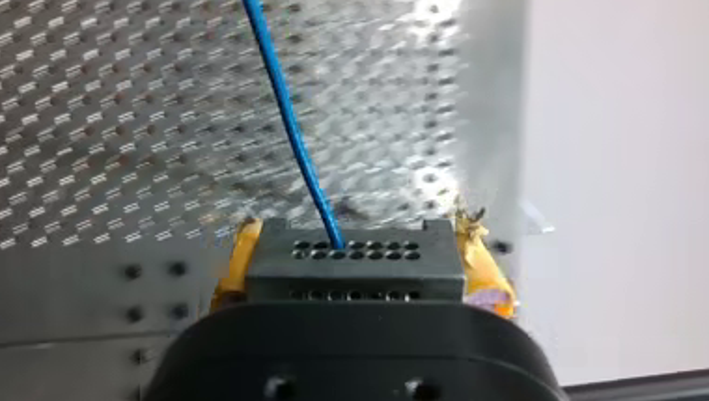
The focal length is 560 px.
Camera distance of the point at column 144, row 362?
Roughly 39.9 centimetres.
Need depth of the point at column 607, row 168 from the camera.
Its depth is about 44.7 centimetres.
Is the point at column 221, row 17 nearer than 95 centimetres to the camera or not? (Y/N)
Y
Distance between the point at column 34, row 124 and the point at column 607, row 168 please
Around 41.9 centimetres, point to point.
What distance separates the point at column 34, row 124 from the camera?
Looks like 37.0 centimetres.
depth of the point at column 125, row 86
Roughly 37.6 centimetres.
